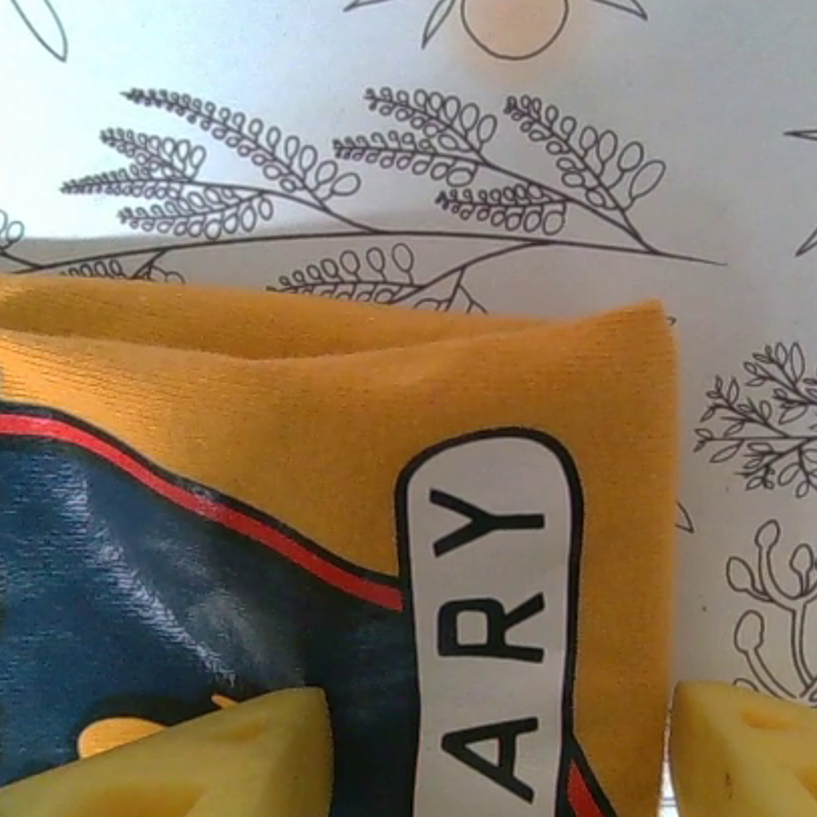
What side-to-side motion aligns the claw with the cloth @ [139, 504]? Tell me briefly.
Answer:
3.8 centimeters left, approximately.
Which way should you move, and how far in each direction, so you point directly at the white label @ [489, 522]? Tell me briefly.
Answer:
I'd say 0.1 centimeters left and 2.8 centimeters up.
